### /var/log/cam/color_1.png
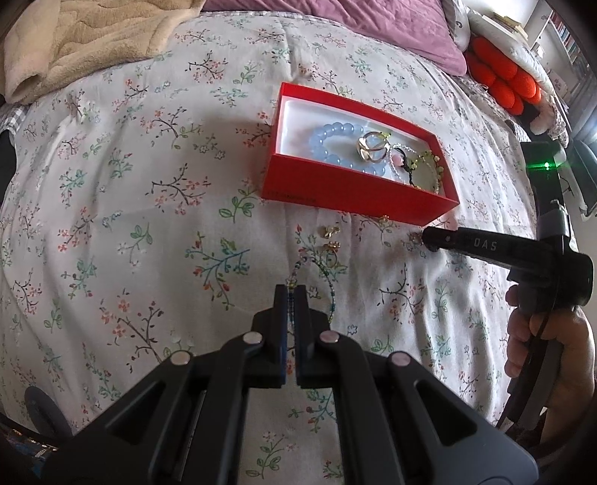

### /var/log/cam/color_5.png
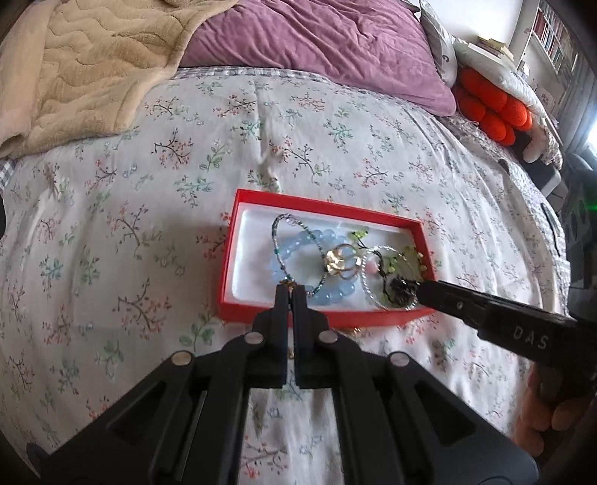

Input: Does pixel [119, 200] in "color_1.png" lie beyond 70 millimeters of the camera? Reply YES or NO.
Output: YES
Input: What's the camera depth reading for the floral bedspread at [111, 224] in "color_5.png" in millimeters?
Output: 188 millimeters
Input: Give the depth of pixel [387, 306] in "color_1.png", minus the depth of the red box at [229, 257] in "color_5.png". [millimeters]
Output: 26 millimeters
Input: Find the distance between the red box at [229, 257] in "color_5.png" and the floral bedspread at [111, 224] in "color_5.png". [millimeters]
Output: 157 millimeters
